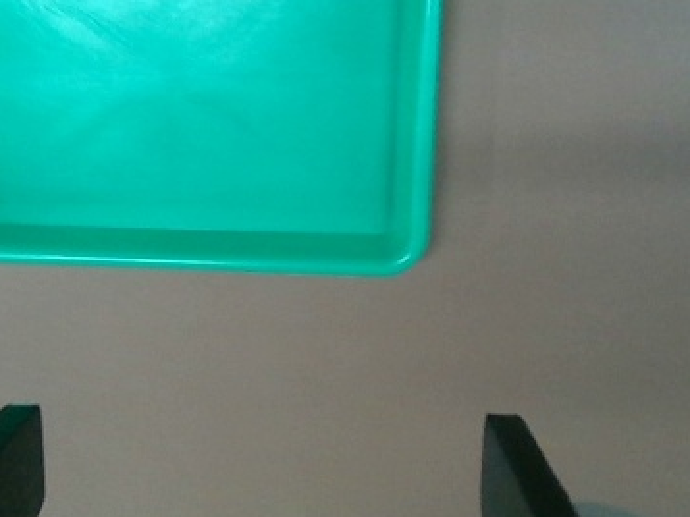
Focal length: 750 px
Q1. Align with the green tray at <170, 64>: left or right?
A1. left

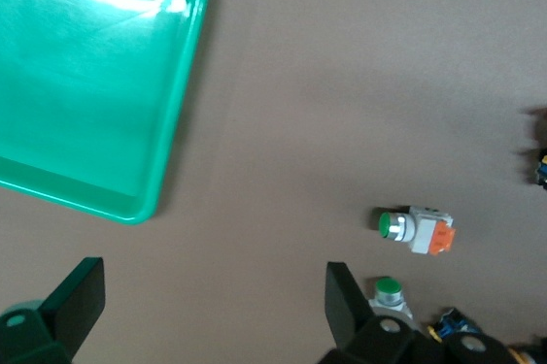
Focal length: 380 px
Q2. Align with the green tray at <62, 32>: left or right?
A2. left

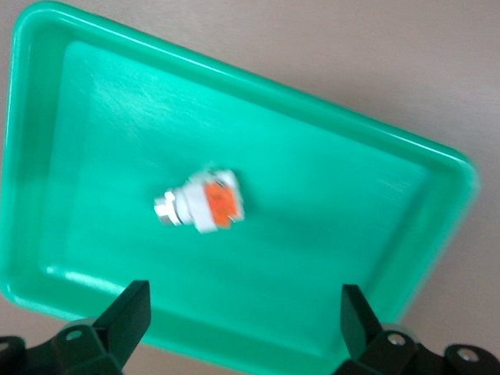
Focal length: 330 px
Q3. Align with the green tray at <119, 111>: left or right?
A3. left

